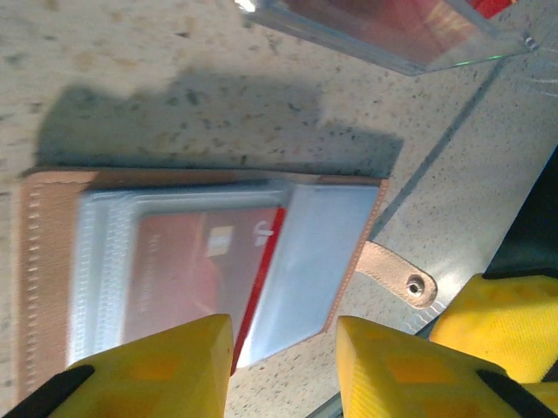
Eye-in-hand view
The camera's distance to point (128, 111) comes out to 8.6 centimetres.
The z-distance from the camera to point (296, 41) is 11.0 centimetres.
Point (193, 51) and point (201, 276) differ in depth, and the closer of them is point (193, 51).
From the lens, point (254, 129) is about 11.5 centimetres away.
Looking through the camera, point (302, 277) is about 16.1 centimetres away.
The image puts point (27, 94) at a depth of 7.1 centimetres.
